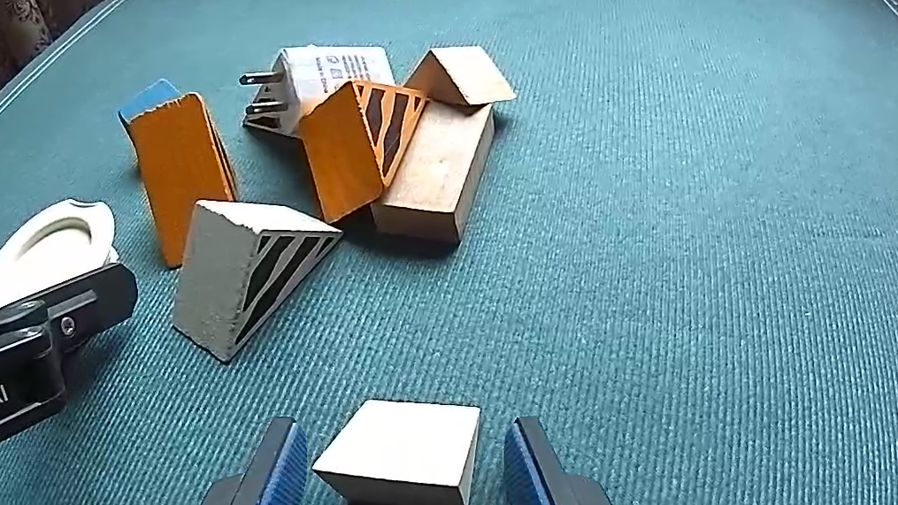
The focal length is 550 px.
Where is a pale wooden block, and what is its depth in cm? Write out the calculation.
Location: (402, 453)
Opposite edges: (329, 446), (474, 462)
Span in the image = sqrt((474 - 329)^2 + (462 - 446)^2) = 146 px
Physical span ≈ 3.0 cm
Depth = focal length * physical span / span in the image = 550 * 3.0 / 146 = 11.3 cm
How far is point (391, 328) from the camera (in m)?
0.154
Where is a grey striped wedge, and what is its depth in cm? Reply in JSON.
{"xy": [251, 278], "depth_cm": 14.9}
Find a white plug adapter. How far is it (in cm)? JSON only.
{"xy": [318, 79], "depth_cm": 18.5}
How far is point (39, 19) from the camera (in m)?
0.550
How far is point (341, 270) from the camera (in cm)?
17.0
